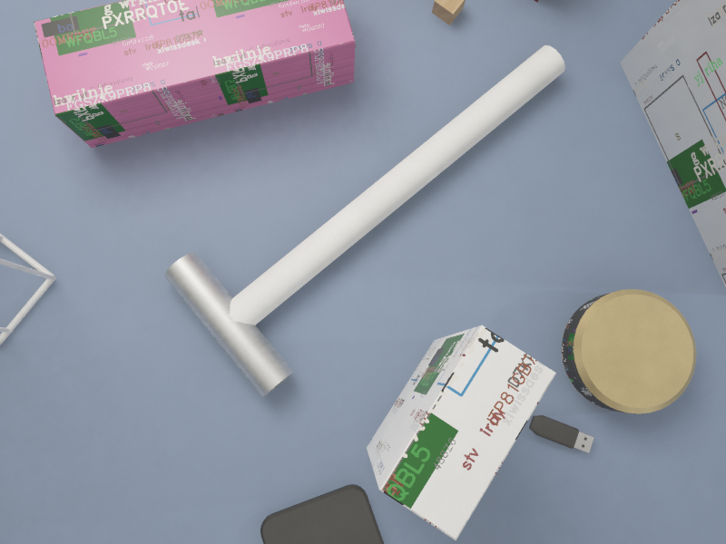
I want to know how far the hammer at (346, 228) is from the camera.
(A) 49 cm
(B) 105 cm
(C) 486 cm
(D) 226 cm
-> (A) 49 cm
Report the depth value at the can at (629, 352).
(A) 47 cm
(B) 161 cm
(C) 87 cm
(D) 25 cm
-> (A) 47 cm
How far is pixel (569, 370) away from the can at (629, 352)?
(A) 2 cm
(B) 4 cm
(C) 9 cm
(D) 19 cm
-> (B) 4 cm
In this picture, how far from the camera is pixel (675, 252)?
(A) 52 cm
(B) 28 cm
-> (A) 52 cm
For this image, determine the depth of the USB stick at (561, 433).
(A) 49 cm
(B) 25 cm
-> (A) 49 cm
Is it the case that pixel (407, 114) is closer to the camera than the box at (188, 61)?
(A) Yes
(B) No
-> (B) No
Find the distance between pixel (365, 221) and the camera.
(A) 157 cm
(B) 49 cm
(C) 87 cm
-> (B) 49 cm
